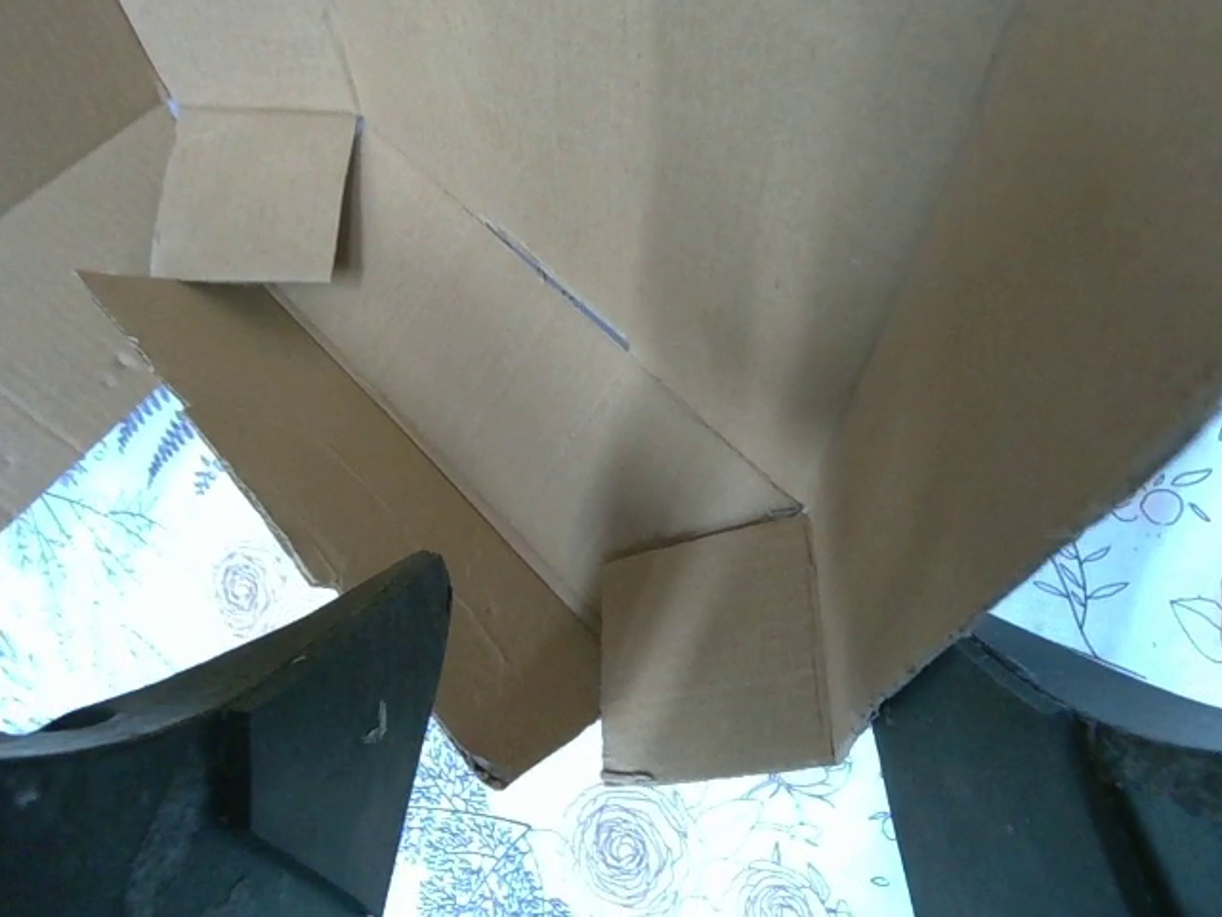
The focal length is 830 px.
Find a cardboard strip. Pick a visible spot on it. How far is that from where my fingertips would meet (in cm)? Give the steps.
Where the fingertips would meet: pixel (647, 569), depth ≈ 14.9 cm
Cardboard strip: pixel (247, 228), depth ≈ 22.0 cm
Ahead = object depth - fingertip depth = 22.0 - 14.9 = 7.1 cm
Right of the fingertips ≈ -10.7 cm
Down from the fingertips ≈ -8.2 cm
Straight-line distance = sqrt(ahead^2 + right^2 + down^2) = sqrt(7.1^2 + (-10.7)^2 + (-8.2)^2) = 15.2 cm
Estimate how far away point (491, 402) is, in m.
0.214
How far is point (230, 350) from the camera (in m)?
0.214
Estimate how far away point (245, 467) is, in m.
0.187
